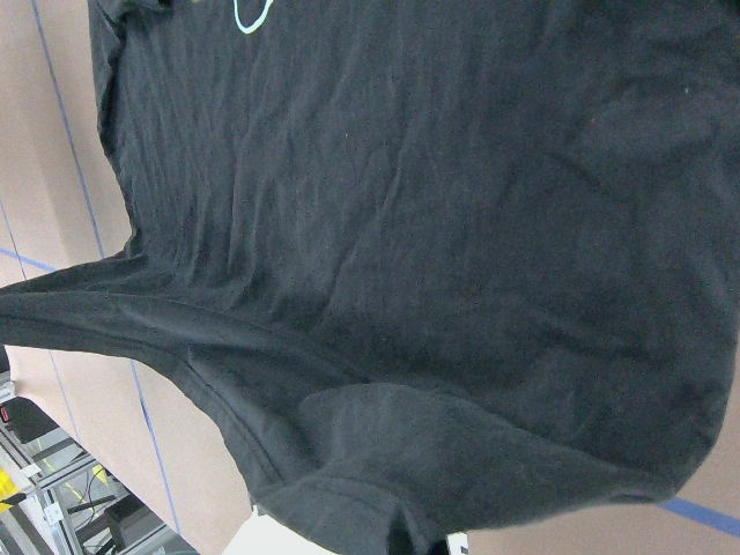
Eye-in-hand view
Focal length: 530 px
Can you tell if the spot at (441, 184) is closer to the camera than the spot at (569, 72)? Answer in JSON.
Answer: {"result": false}
How far apart are the spot at (297, 245) and the spot at (185, 439) in real space, point to point (centimeters)? Answer in JSON.
Answer: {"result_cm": 40.7}
Which sits in front relative to the camera, the spot at (297, 245) or the spot at (575, 158)? Answer in JSON.
Answer: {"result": "spot at (575, 158)"}
